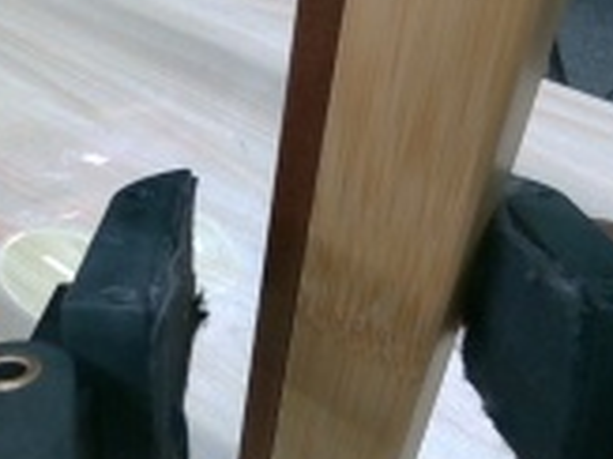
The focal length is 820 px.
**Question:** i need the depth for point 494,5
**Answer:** About 2.6 inches from the camera.

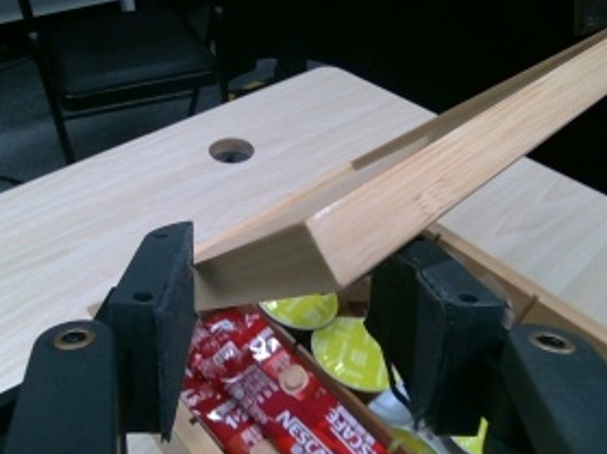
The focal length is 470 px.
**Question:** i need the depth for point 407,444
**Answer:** About 9.5 inches from the camera.

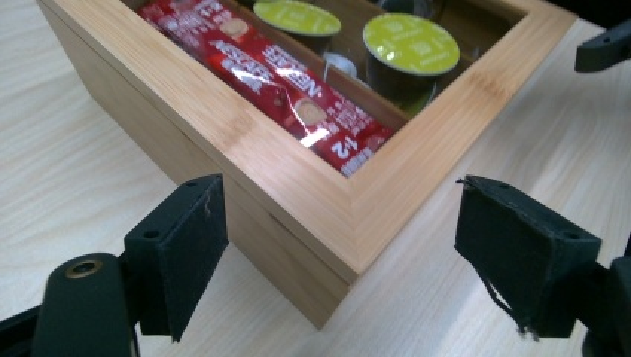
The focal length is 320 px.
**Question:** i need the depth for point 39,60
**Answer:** About 9.9 inches from the camera.

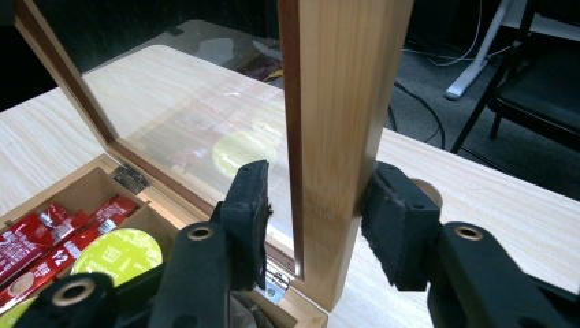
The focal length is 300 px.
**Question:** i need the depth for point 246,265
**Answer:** About 3.0 inches from the camera.

